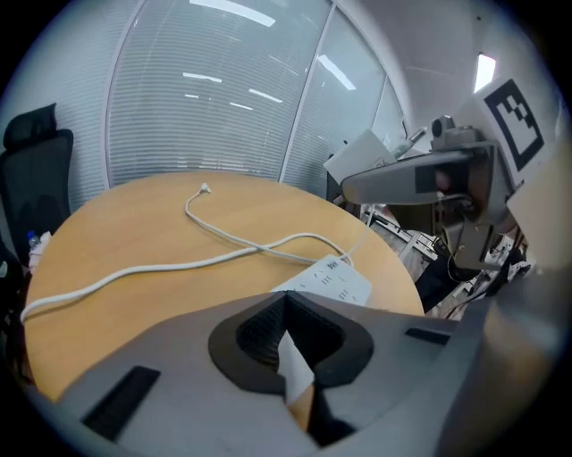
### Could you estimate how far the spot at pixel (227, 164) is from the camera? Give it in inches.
Along the camera's viewing axis, the spot at pixel (227, 164) is 28.6 inches out.

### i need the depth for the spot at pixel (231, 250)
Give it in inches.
Looking through the camera, the spot at pixel (231, 250) is about 8.3 inches away.

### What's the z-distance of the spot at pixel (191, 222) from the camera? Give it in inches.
Seen from the camera, the spot at pixel (191, 222) lies at a depth of 9.6 inches.

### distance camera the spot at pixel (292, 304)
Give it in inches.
From the viewpoint of this photo, the spot at pixel (292, 304) is 3.7 inches away.

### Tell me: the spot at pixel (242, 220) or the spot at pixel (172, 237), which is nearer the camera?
Weighing the spot at pixel (242, 220) against the spot at pixel (172, 237) for camera distance, the nearer is the spot at pixel (172, 237).

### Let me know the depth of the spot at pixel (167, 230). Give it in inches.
The distance from the camera to the spot at pixel (167, 230) comes out to 8.0 inches.

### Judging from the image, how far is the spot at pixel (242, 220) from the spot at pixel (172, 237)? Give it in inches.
A string stretched from the spot at pixel (242, 220) to the spot at pixel (172, 237) would measure 5.9 inches.

